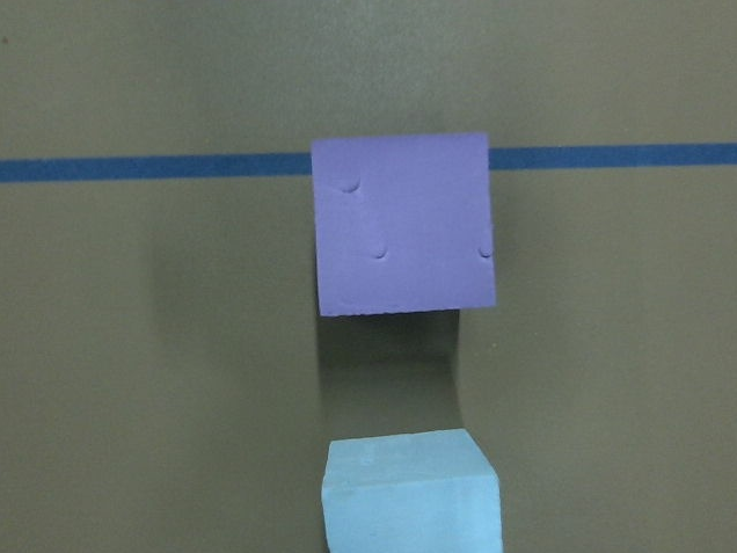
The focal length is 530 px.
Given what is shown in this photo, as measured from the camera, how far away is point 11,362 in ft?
0.775

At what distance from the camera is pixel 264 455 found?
24.0cm

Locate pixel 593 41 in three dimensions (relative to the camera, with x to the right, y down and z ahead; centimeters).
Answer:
(10.4, -10.8, 24.5)

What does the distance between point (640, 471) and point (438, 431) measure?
9.6 cm

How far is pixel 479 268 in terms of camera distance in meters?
0.183

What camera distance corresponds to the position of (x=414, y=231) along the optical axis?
0.183 m

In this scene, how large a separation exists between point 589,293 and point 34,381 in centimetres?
25.2

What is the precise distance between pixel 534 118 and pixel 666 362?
0.420ft

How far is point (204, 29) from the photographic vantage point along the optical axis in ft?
0.783

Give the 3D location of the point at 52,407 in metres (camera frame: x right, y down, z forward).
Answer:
(-0.140, 0.058, 0.237)

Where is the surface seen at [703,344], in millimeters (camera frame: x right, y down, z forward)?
(156, 32, 247)

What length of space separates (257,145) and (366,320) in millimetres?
93

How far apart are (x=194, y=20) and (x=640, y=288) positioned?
0.775 feet

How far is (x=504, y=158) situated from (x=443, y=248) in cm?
8.4

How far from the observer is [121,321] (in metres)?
0.238

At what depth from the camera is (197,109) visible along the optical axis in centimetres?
23.9

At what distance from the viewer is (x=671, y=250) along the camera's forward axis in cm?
24.7

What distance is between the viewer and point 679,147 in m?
0.247
